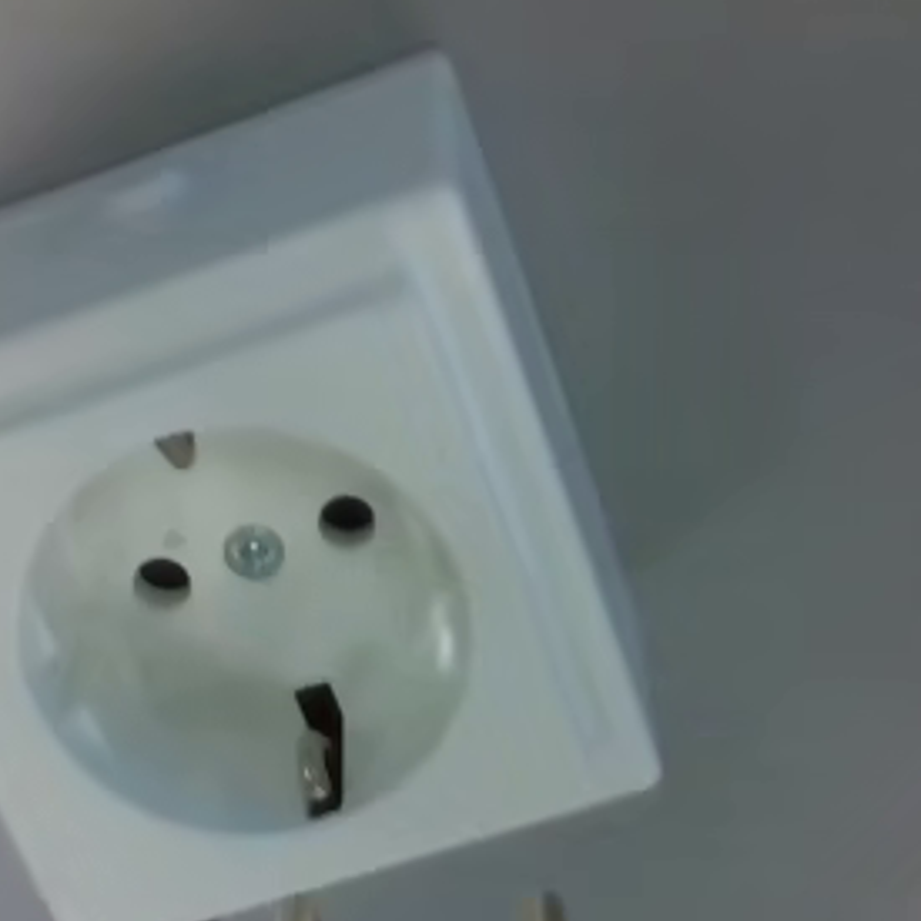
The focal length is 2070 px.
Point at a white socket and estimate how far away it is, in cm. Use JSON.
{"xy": [192, 443], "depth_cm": 17.7}
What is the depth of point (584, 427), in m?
0.223
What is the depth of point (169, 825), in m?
0.188
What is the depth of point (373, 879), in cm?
24.9
